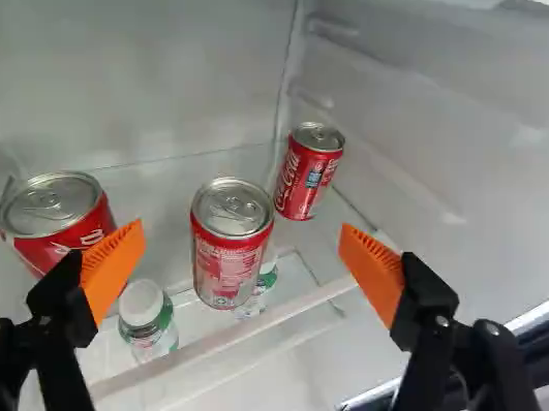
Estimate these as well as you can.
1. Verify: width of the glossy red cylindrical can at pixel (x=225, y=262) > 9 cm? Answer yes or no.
no
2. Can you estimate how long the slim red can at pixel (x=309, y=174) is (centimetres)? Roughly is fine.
11 cm
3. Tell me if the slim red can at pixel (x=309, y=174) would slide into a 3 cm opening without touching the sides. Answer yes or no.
no
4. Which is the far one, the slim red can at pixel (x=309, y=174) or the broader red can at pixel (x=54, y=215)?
the slim red can
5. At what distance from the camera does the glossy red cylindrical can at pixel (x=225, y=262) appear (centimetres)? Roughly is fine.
16 cm
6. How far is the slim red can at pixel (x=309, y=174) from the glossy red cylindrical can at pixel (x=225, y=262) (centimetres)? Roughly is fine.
13 cm
